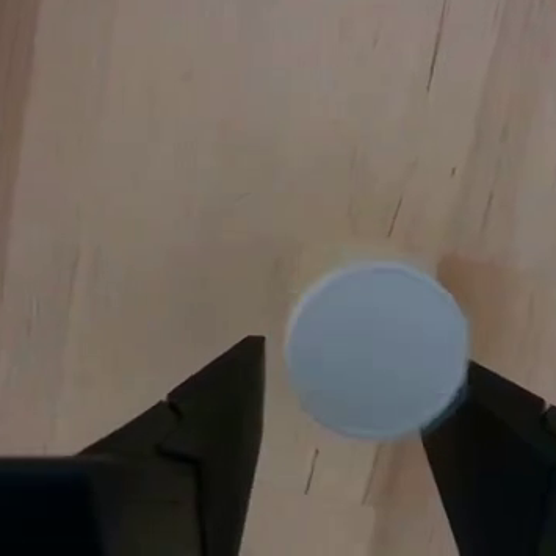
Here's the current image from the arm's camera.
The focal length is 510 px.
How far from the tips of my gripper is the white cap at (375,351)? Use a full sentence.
From the fingertips, the distance to the white cap at (375,351) comes to 1.4 in.
